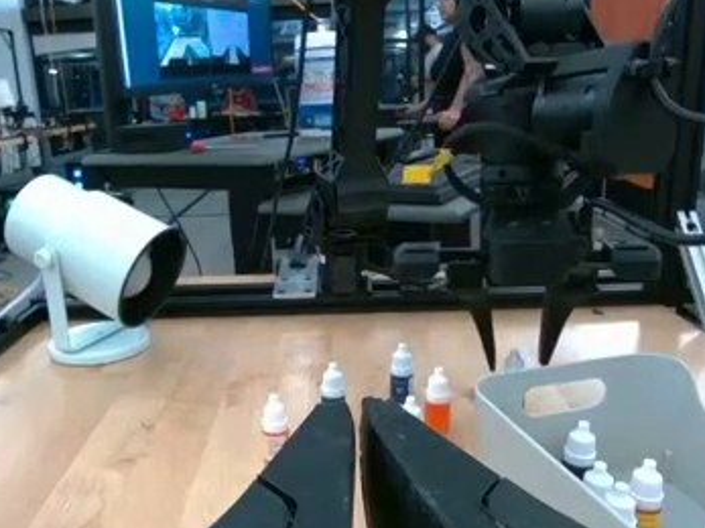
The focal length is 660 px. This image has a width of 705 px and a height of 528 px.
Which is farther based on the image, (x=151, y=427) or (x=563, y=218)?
(x=151, y=427)

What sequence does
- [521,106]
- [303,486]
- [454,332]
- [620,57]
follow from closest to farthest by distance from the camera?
[303,486] → [620,57] → [521,106] → [454,332]

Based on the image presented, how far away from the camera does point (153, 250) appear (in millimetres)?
627

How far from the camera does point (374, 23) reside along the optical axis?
2.173ft

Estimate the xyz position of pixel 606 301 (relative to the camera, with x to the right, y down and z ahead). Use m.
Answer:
(0.271, 0.042, 0.735)

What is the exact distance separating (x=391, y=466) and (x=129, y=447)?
1.427ft

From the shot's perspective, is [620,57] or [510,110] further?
[510,110]

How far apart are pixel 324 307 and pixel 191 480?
0.342 metres

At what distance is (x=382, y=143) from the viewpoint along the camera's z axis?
0.730 metres

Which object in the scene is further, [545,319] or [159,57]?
[159,57]

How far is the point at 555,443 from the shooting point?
0.401 m

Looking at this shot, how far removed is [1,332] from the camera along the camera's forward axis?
26.01 inches

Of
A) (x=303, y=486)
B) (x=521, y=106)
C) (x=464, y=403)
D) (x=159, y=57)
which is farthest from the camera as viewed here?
(x=159, y=57)

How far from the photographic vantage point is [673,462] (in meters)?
0.399

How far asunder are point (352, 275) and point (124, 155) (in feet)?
2.412

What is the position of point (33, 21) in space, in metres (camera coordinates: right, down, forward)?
(-2.065, -1.571, 4.140)

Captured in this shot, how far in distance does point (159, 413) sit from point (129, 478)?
0.095 m

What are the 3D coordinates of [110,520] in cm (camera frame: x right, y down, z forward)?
(-15.0, 15.9, 38.6)

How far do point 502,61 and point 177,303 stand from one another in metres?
0.458

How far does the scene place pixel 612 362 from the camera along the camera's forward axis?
0.407 m

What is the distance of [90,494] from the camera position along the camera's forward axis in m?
0.412

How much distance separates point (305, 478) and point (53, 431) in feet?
1.605

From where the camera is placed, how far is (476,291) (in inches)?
19.33
